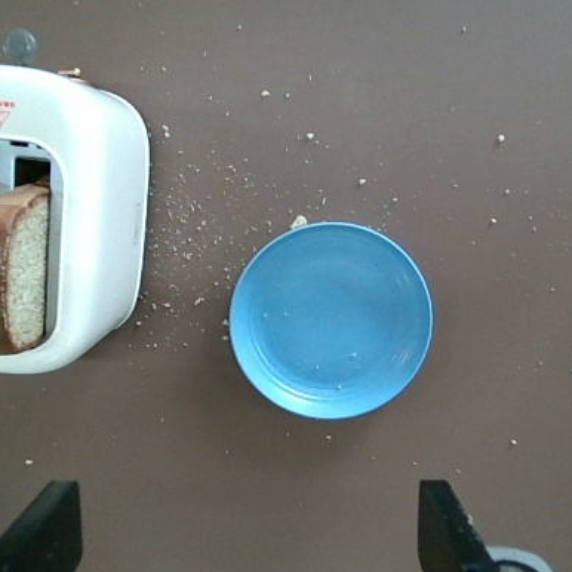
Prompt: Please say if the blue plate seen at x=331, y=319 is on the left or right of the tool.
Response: right

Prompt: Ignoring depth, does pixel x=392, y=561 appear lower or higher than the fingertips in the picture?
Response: lower

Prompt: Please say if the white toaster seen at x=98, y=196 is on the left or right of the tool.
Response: left

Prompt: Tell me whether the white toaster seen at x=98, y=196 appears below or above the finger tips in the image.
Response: above

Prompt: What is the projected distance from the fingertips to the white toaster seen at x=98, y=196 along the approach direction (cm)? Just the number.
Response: 25.7

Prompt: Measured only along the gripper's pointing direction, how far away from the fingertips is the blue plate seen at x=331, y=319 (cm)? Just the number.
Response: 41.0

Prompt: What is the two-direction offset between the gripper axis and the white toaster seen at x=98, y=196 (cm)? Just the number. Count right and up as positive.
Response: (-12.6, 9.7)

